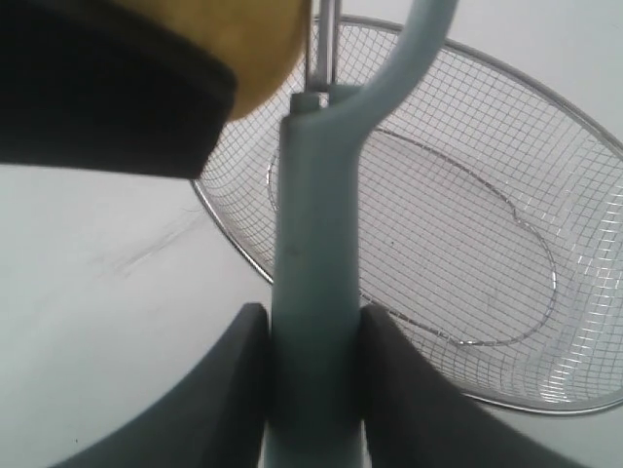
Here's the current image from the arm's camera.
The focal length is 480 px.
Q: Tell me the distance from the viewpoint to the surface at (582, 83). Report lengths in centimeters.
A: approx. 41.2 centimeters
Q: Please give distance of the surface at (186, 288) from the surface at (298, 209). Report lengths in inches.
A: approx. 9.0 inches
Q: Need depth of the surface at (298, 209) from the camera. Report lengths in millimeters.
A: approx. 98 millimeters
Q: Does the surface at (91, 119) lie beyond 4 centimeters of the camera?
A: yes
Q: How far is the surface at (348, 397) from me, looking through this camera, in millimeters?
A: approx. 98 millimeters
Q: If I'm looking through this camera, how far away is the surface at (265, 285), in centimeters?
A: approx. 31.2 centimeters
